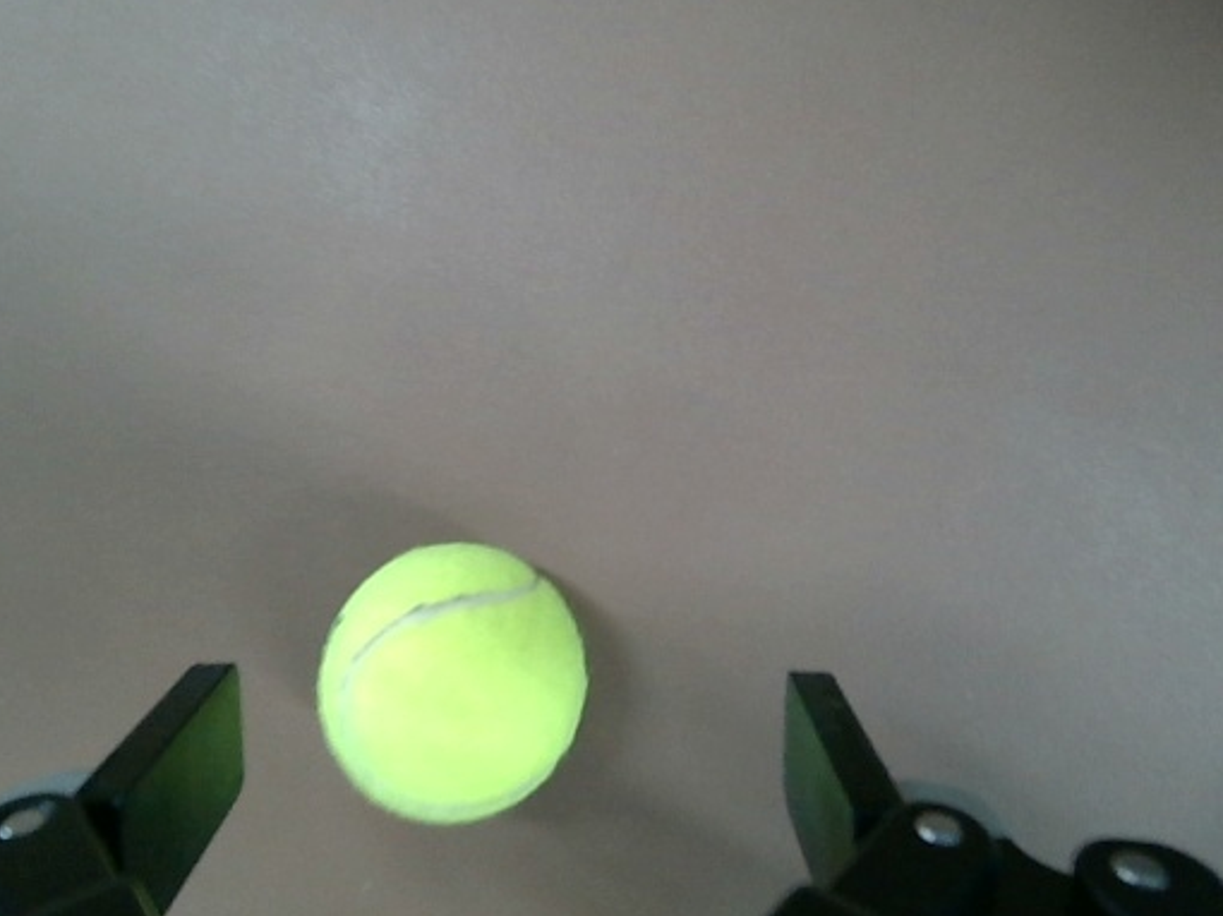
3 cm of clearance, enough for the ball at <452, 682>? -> Nope.
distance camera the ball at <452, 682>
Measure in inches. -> 8.4 in.
